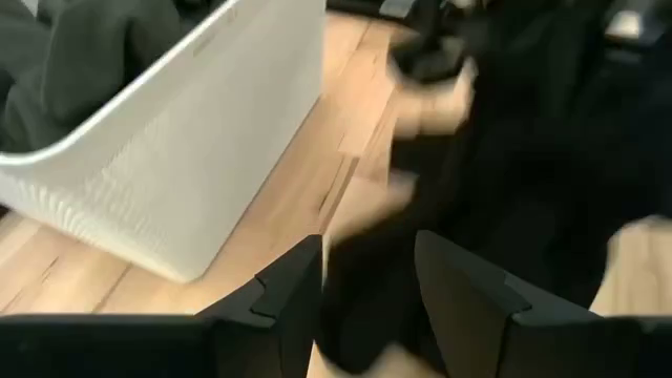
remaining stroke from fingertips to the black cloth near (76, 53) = 14 cm
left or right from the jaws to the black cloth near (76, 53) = Left
